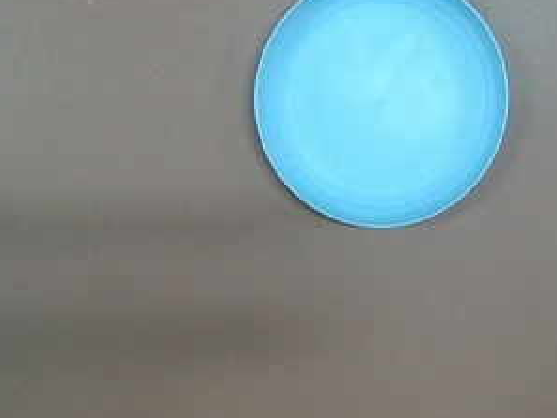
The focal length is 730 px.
If I'm looking through this camera, how far away is the blue plate @ (382, 96)? Tell me briefly.
The depth is 59 centimeters.
Give me the range from the camera to point (469, 34). Tell me briefly.
That's 58 centimeters.
distance from the blue plate @ (382, 96) to point (469, 34)? Tell me briefly.
Estimated: 8 centimeters.
